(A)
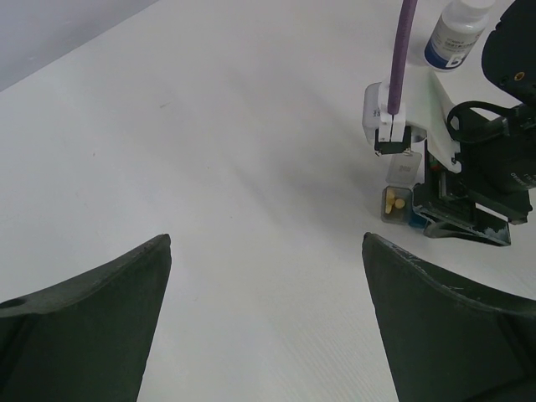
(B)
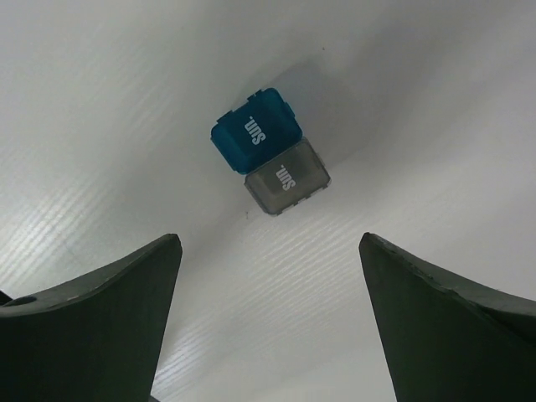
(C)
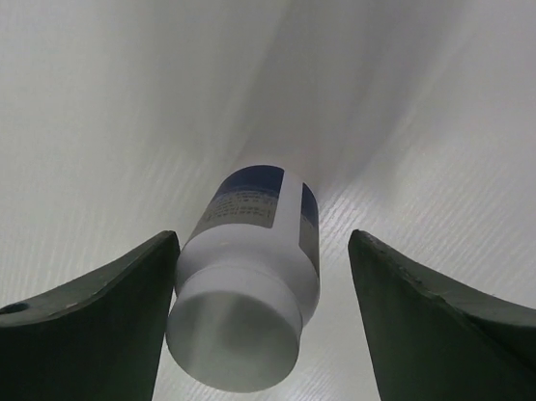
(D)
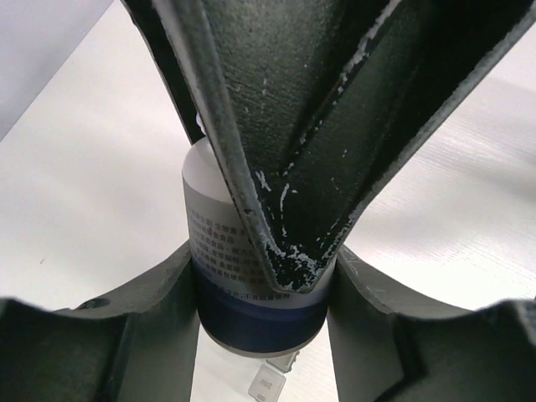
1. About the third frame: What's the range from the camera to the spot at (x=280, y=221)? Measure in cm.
Somewhere near 12.6 cm.
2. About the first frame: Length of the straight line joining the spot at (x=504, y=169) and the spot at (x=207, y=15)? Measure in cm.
I get 44.2 cm.
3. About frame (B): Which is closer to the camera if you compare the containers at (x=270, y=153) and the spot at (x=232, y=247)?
That would be the containers at (x=270, y=153).
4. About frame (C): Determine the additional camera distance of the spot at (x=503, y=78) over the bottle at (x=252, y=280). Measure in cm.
Depth difference is 4.6 cm.
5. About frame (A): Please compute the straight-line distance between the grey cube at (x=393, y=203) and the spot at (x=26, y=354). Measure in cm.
Somewhere around 34.0 cm.
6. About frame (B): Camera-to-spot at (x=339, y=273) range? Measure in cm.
Around 21.1 cm.
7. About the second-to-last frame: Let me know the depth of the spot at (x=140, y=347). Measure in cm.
It's roughly 10.6 cm from the lens.
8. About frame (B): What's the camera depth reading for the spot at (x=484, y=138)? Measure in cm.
17.4 cm, roughly.
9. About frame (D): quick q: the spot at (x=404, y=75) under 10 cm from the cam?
Yes.
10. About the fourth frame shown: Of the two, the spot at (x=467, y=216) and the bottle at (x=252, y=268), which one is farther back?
My answer is the spot at (x=467, y=216).
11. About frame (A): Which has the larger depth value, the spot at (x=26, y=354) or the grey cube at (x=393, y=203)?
The grey cube at (x=393, y=203).
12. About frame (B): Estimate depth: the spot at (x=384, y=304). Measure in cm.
It's 11.9 cm away.
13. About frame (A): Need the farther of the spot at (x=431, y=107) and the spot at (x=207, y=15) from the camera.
I'd go with the spot at (x=207, y=15).
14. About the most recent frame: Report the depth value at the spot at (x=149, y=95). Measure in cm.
That's 46.4 cm.
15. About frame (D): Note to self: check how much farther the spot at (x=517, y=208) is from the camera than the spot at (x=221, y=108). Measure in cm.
The spot at (x=517, y=208) is 31.3 cm farther back.
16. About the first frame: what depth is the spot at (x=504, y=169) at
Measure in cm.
Approximately 22.6 cm.
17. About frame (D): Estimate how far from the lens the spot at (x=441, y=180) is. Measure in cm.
38.5 cm from the camera.
